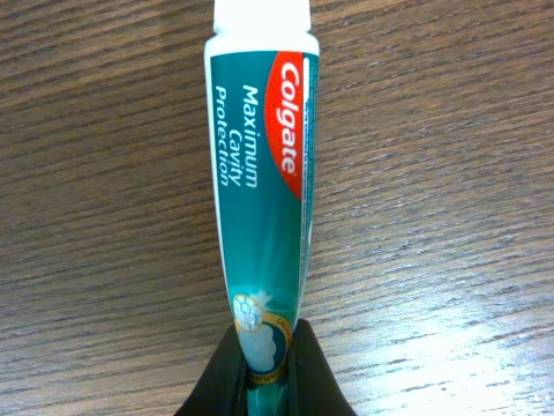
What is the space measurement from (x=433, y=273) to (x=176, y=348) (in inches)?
2.81

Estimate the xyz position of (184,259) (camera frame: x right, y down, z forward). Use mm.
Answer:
(-25, 14, 98)

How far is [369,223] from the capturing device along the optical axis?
0.097 metres

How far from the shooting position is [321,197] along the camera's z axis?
0.096 meters

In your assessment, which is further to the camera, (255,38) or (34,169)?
(34,169)

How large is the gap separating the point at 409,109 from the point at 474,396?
79mm

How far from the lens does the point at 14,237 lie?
0.096 metres

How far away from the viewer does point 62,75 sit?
0.090 m

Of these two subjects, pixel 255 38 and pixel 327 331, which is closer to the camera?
pixel 255 38

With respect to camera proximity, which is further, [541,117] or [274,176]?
[541,117]

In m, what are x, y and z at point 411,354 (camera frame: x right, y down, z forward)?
(0.036, 0.039, 0.102)

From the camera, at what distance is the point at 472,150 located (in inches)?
3.73

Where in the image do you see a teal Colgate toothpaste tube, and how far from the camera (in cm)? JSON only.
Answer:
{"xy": [260, 173], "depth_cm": 7.1}

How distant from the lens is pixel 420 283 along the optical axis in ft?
0.326

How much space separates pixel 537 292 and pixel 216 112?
3.66 inches

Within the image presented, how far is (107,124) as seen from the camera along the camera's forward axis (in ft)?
0.303

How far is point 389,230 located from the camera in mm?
97

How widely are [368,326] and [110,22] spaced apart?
0.333 feet
